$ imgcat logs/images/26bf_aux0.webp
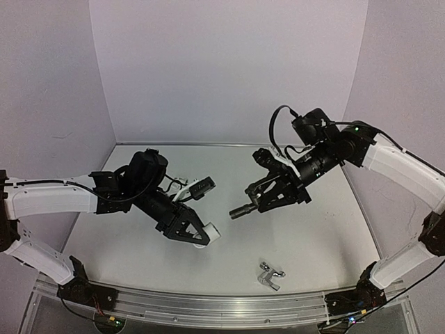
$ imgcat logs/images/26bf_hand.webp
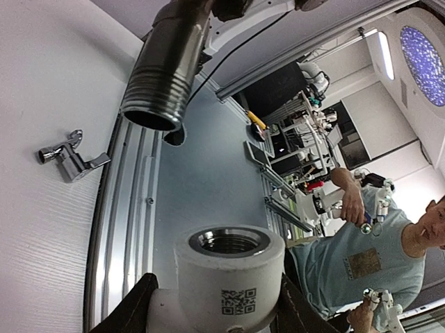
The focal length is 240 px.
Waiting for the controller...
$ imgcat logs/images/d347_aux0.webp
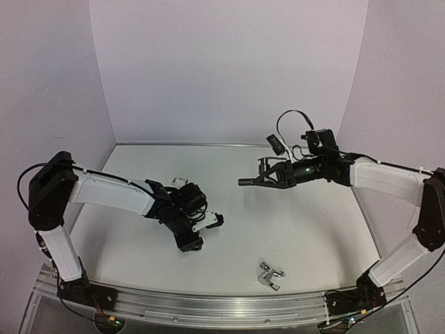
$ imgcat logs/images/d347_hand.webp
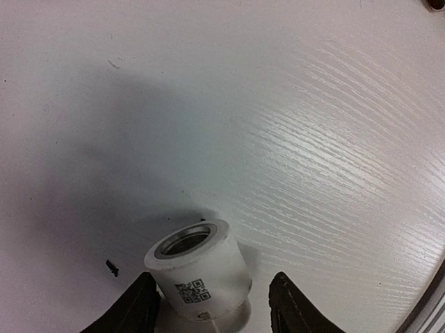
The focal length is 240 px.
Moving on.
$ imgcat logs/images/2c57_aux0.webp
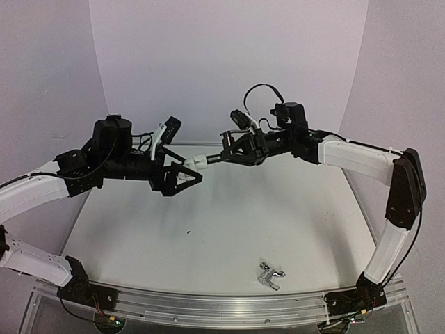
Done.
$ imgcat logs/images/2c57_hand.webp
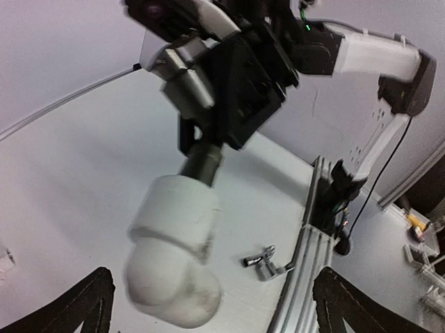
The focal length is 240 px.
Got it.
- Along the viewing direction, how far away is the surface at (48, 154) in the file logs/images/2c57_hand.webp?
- That's 17.2 in.
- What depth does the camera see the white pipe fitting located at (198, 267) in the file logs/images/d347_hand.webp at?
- The camera is 2.9 in from the white pipe fitting located at (198, 267) in the file logs/images/d347_hand.webp.
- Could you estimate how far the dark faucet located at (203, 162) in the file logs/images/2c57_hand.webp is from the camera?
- Its depth is about 4.8 in.
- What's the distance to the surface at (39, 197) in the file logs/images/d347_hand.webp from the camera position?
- The depth is 4.4 in.
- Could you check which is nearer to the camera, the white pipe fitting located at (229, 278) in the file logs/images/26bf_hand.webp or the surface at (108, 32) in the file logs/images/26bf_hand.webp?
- The white pipe fitting located at (229, 278) in the file logs/images/26bf_hand.webp is closer.
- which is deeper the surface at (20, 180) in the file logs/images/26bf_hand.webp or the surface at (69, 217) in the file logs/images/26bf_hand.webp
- Looks like the surface at (69, 217) in the file logs/images/26bf_hand.webp.
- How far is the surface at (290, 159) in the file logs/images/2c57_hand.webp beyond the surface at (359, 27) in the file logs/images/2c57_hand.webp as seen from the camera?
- Depth difference is 9.7 in.
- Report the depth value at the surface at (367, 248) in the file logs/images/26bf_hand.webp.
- The depth is 30.9 in.
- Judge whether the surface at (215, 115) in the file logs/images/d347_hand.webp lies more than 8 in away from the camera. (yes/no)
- no
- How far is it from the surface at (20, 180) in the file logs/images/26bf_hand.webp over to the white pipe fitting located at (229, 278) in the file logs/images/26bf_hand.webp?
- Close to 11.4 in.
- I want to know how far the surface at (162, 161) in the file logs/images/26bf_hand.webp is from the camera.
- Maybe 17.3 in.
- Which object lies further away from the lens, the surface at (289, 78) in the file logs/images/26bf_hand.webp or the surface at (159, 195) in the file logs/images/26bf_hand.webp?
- The surface at (289, 78) in the file logs/images/26bf_hand.webp.
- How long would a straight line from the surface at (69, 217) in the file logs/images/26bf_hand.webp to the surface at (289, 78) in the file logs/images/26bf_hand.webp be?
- The distance is about 66.3 in.
